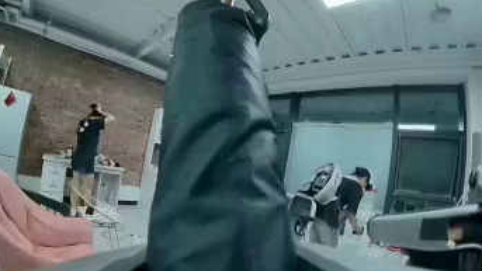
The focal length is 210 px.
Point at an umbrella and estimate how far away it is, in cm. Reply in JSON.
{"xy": [215, 150], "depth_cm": 9.7}
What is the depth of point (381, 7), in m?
1.569
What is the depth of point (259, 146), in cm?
10.2
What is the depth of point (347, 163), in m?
2.844
